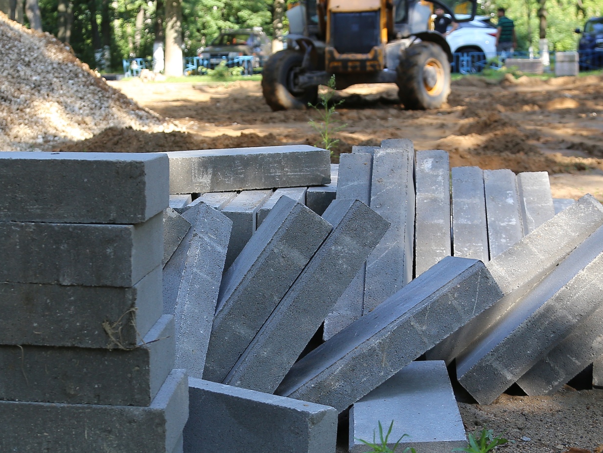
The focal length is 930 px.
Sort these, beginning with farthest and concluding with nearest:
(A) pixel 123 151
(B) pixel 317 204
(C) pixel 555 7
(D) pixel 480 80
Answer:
(C) pixel 555 7, (D) pixel 480 80, (A) pixel 123 151, (B) pixel 317 204

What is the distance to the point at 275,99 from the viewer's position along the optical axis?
15.2m

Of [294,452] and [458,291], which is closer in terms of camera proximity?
[294,452]

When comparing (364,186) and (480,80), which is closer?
(364,186)

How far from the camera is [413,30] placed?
15652 millimetres

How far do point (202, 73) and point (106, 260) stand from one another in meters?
28.8

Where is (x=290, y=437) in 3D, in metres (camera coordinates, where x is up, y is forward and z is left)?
(-0.64, 2.91, 0.04)

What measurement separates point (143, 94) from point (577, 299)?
18223 millimetres

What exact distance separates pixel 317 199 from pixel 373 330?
145cm

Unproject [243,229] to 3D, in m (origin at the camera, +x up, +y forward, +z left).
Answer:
(-0.01, 4.32, 0.27)

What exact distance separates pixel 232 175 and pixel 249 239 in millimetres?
908

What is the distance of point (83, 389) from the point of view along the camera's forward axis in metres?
2.55

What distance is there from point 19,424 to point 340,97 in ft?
49.9

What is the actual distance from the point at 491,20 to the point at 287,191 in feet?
89.8

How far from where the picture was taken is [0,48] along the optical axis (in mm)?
12954

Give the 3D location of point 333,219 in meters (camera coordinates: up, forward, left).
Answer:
(0.03, 3.68, -0.12)

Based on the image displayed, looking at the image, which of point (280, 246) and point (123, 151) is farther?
point (123, 151)

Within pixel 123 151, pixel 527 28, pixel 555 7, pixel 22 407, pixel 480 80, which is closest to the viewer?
pixel 22 407

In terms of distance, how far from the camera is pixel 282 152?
4990mm

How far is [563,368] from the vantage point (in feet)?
13.2

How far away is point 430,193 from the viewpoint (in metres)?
5.45

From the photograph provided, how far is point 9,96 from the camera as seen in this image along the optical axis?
1204cm

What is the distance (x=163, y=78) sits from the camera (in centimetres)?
2823
